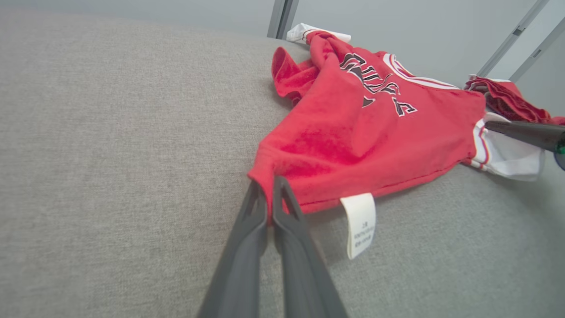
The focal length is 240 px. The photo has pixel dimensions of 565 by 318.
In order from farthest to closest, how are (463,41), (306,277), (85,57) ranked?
(463,41)
(85,57)
(306,277)

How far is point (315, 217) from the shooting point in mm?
160

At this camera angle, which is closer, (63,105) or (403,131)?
(63,105)

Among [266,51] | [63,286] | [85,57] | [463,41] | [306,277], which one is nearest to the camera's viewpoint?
[306,277]

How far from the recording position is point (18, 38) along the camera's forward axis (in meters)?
0.203

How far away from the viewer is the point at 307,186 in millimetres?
129

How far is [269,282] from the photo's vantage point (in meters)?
0.128

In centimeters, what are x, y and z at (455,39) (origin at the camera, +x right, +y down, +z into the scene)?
(63.5, -43.8, 87.8)

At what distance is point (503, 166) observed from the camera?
0.841ft

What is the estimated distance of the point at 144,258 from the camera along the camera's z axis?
11.6cm

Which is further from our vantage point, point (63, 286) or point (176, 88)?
point (176, 88)

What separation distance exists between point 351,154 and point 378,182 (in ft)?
0.085

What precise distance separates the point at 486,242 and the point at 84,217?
0.279 m

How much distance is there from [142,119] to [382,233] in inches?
7.30

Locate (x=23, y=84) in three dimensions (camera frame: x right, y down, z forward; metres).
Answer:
(-0.191, -0.054, 0.161)

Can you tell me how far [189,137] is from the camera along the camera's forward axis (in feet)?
0.555

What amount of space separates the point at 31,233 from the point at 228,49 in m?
0.257

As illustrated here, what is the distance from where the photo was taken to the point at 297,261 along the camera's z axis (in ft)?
0.219

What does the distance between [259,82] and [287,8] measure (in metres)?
0.512

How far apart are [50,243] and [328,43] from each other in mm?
330

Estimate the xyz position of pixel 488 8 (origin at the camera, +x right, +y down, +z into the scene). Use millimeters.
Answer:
(716, -524, 814)

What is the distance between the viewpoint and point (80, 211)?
119 mm

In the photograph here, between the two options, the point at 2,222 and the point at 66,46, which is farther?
the point at 66,46
